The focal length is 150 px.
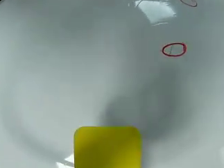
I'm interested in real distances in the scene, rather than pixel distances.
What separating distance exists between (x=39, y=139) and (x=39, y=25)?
18.2cm

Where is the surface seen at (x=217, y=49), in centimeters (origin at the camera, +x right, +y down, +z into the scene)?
(17.5, -6.6, 19.3)

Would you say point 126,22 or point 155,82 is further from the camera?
point 126,22

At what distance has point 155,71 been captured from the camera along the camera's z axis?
18.7 cm

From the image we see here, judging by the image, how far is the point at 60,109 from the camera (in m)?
0.179

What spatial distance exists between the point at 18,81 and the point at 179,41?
0.815 ft

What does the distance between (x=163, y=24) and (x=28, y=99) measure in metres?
0.227

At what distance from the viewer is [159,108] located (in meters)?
0.176

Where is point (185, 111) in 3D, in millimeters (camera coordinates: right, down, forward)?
(98, 33, 174)

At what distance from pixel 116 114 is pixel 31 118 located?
0.387ft

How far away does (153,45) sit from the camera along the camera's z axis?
195 mm

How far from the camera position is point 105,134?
0.094 meters

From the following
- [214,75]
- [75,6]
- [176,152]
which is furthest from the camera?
[75,6]

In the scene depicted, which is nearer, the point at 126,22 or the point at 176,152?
the point at 176,152

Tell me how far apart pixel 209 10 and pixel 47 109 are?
1.087 ft

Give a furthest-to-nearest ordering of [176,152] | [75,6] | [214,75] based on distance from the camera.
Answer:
[75,6] → [214,75] → [176,152]

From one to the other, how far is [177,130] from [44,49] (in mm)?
221

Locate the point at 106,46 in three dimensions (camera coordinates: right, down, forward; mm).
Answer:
(-7, -51, 196)

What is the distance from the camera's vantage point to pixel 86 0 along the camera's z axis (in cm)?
21.7

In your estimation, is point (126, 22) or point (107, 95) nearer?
point (107, 95)

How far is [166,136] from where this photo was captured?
0.551ft

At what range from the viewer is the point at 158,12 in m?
0.208

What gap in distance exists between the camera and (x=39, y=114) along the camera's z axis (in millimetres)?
179
